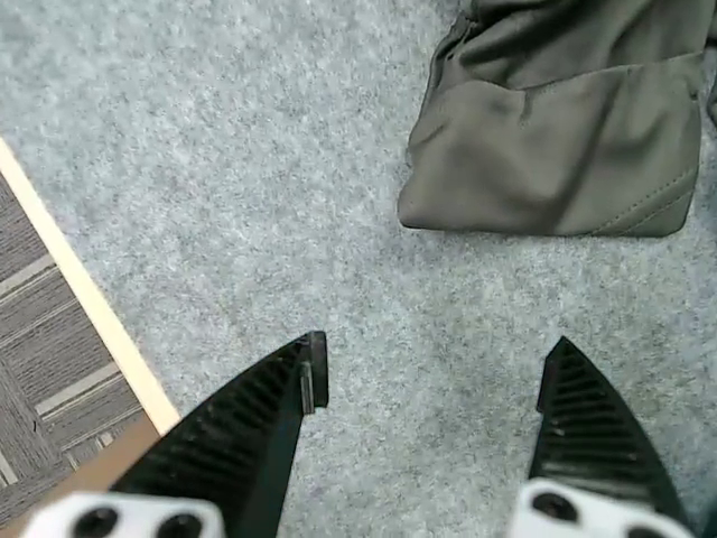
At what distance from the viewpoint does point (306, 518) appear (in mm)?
209

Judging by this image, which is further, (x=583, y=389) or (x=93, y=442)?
(x=93, y=442)

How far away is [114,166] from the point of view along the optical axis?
196 millimetres

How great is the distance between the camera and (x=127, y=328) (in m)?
0.206

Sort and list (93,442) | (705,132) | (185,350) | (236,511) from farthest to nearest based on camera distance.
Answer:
(93,442), (185,350), (705,132), (236,511)

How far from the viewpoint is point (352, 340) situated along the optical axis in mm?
194

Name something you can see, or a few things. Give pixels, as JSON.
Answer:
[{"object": "folded dark olive shirt", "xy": [560, 147]}]

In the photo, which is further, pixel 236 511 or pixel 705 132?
pixel 705 132

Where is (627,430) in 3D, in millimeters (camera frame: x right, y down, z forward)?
(51, 30, 92)

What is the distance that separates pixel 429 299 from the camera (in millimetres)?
187

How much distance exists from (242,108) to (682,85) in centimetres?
14.5

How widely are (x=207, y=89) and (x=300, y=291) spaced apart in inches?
3.19

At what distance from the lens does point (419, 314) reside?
189mm

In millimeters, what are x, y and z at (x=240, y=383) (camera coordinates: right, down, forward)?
(-22, 26, 109)

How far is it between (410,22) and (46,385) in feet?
2.515

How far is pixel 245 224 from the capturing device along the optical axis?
7.47 inches

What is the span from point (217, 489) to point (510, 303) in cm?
13.3

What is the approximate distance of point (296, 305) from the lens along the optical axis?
19.2cm
